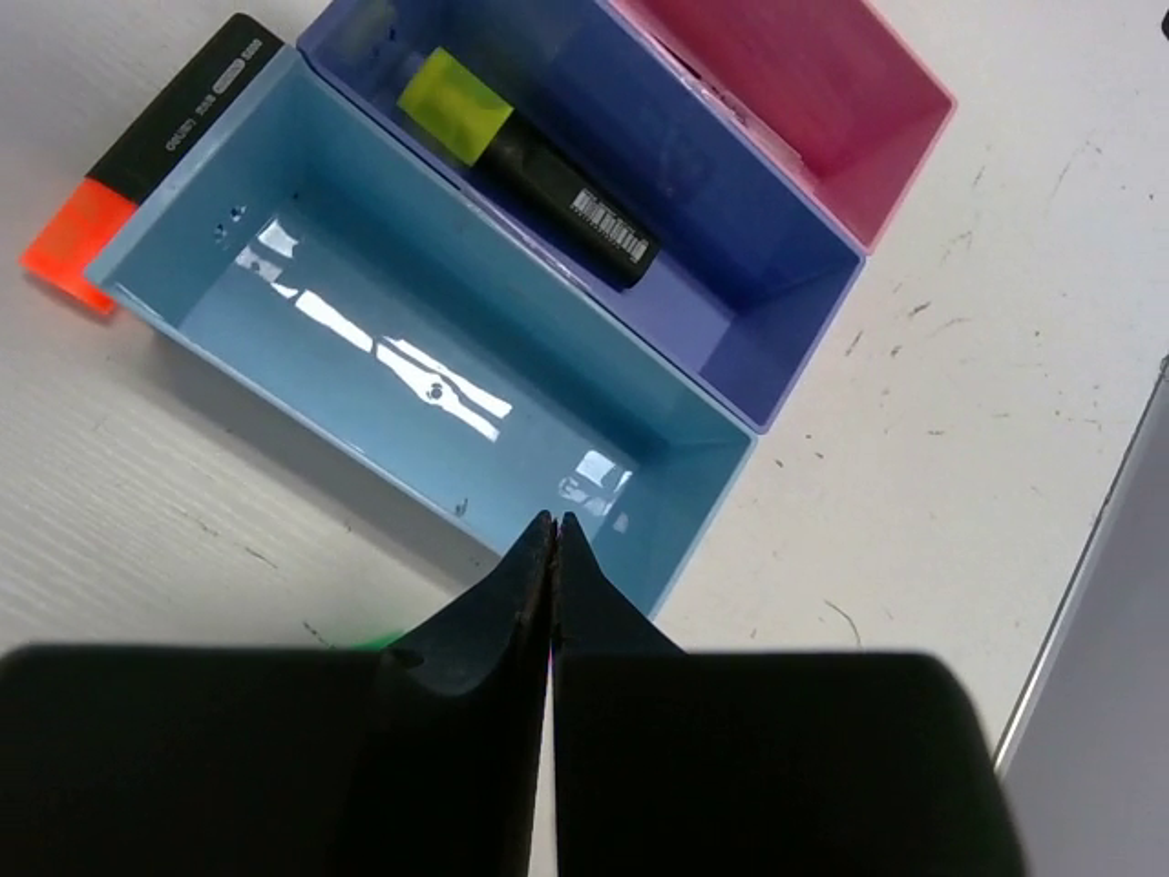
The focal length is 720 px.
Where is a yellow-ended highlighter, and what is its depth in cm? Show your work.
Position in the image: (444, 99)
Edge pixels: (414, 73), (646, 269)
Apparent size = √((646 − 414)² + (269 − 73)²) = 304 px
True size ≈ 10.5 cm
Distance from the camera = focal length × true size ÷ apparent size = 720 × 10.5 ÷ 304 = 24.9 cm
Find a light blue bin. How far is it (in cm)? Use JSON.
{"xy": [302, 254], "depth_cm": 23.9}
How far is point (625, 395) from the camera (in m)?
0.250
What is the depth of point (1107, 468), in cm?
39.0
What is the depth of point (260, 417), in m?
0.237
